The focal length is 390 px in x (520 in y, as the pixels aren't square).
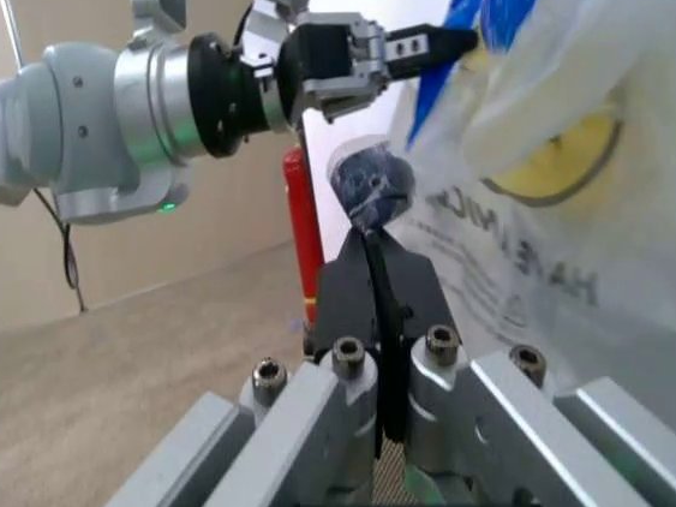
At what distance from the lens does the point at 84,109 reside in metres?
0.27

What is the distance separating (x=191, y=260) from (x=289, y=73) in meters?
2.13

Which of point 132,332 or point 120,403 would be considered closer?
point 120,403

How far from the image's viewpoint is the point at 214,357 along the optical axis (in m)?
1.21

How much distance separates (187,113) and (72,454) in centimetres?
95.9

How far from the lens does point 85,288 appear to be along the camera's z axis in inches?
80.98

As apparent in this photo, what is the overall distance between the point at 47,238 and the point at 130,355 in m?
0.99

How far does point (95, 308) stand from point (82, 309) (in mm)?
63

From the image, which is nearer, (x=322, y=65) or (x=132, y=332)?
(x=322, y=65)

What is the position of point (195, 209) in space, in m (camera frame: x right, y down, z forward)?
(-0.815, -0.190, 2.187)

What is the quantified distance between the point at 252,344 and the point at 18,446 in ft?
2.13

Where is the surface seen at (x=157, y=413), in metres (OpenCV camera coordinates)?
(-0.466, 0.310, 0.993)

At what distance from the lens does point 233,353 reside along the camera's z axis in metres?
1.20

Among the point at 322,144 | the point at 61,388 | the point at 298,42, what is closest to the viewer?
the point at 298,42

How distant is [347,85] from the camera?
0.805 ft

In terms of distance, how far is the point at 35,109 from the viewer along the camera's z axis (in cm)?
26.1

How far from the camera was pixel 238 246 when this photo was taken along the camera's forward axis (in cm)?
230.0

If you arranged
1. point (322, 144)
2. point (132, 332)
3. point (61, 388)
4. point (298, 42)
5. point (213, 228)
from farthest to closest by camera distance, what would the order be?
point (213, 228) → point (132, 332) → point (61, 388) → point (322, 144) → point (298, 42)

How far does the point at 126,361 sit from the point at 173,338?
0.549 feet

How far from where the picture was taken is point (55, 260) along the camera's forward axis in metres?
1.99

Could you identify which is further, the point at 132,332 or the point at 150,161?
the point at 132,332

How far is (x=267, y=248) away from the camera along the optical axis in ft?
7.76

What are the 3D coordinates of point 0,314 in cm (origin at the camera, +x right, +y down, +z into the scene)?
(-173.6, 23.4, 192.8)
